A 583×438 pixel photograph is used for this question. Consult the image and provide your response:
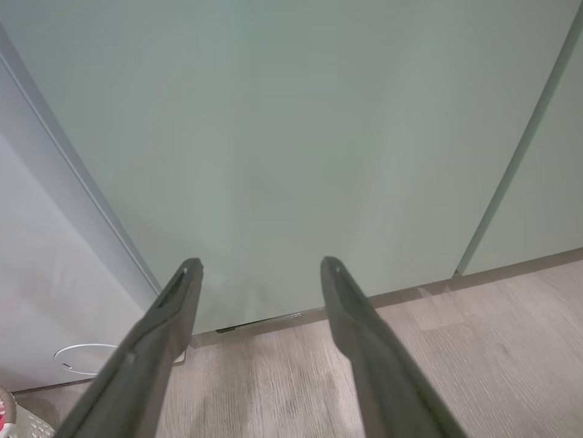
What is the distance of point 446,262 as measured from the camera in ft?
1.56

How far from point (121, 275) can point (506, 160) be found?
18.53 inches

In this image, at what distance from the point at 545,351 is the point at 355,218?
0.41 metres

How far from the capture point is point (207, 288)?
1.281 feet

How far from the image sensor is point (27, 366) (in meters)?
0.39

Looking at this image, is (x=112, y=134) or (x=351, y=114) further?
(x=351, y=114)

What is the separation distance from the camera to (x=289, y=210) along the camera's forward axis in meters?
0.34

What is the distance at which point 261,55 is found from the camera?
239 mm

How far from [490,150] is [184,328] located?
389mm

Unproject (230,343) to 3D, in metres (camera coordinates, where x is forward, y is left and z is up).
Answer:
(0.531, 0.113, -0.233)

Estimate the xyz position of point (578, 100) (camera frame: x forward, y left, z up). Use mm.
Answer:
(341, -304, 126)

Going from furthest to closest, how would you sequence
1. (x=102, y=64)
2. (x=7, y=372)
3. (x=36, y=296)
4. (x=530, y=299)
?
(x=530, y=299)
(x=7, y=372)
(x=36, y=296)
(x=102, y=64)

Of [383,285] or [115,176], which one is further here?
[383,285]

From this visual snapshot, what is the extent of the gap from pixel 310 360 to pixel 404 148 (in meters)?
0.37

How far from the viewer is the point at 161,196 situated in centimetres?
28.8

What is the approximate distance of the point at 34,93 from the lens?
21.4cm

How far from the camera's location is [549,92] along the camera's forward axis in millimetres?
327

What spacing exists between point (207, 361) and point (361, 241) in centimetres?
34.8

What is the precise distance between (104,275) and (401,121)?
14.05 inches

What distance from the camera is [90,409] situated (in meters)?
0.05

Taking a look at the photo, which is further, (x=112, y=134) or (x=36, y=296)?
(x=36, y=296)

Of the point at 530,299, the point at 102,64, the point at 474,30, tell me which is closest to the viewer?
the point at 102,64

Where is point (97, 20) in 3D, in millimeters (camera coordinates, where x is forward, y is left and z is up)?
(197, 132, 136)
